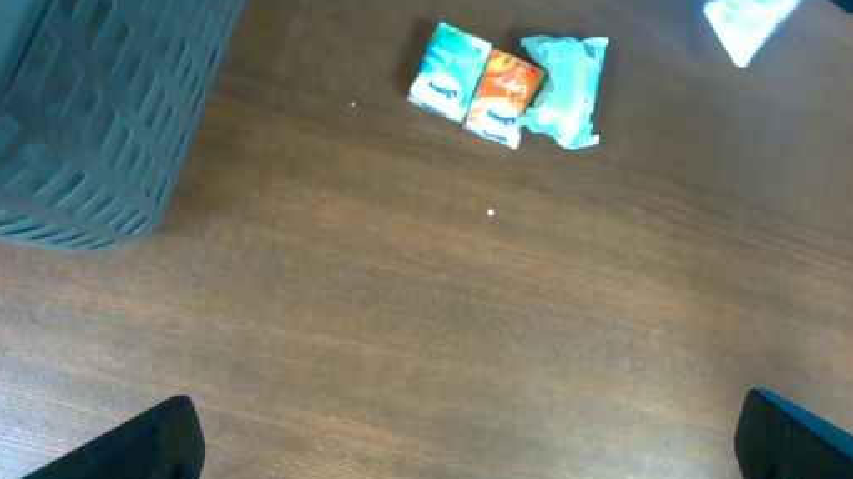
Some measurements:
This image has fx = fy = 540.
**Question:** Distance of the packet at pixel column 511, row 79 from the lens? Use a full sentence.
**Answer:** The distance from the camera to the packet at pixel column 511, row 79 is 18.5 inches.

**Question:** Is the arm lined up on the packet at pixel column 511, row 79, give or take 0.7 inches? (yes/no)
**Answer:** No

